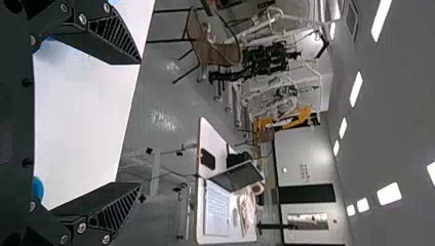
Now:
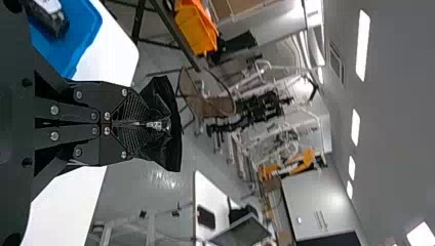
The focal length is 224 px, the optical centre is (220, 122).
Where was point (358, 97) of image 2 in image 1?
[367, 60]
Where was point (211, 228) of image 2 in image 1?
[212, 168]
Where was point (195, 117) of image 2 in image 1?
[200, 63]
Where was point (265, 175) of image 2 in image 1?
[259, 127]
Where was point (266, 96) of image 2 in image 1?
[273, 48]
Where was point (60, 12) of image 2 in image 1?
out of view
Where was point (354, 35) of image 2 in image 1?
out of view
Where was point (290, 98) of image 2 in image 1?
[298, 53]
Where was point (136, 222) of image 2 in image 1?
[142, 157]
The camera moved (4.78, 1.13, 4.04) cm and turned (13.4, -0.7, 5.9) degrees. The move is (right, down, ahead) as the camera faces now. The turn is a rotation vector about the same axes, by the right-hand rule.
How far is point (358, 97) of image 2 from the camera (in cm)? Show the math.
In image 1: (367, 60)
Lens distortion: small
Corrected for the turn = (367, 60) rotated by (-13.4, 0.7, -5.9) degrees = (360, 99)
Disparity in x = 360 - 358 = 2 px, too small to triangulate
Depth by eye: about 430.8 cm
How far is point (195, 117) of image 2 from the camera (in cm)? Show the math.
In image 1: (200, 63)
Lens distortion: small
Corrected for the turn = (200, 63) rotated by (-13.4, 0.7, -5.9) degrees = (200, 119)
Disparity in x = 200 - 195 = 5 px, too small to triangulate
Depth by eye: about 211.9 cm
